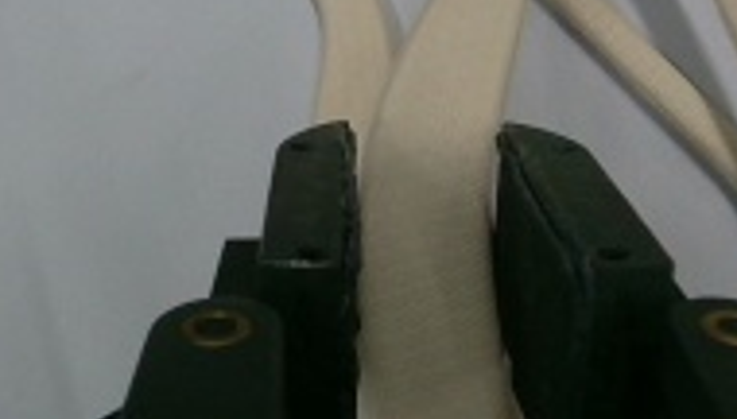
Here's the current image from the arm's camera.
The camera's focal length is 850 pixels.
How far away does the spot at pixel (552, 281) sit from the point where this was shot? Measure in cm. Just the number. 7.8
Give me the depth of the spot at pixel (203, 32). Measure in cm. Just the number. 14.8
Give me the depth of the spot at pixel (645, 168). Measure in cm. Just the number. 13.4
The spot at pixel (246, 172) is less than 20 centimetres from camera, true? Yes.
depth of the spot at pixel (506, 389)
Measure in cm. Just the number. 9.0
In this picture, how far from the camera is the spot at pixel (56, 199)? Measure in cm. Just the number. 14.2
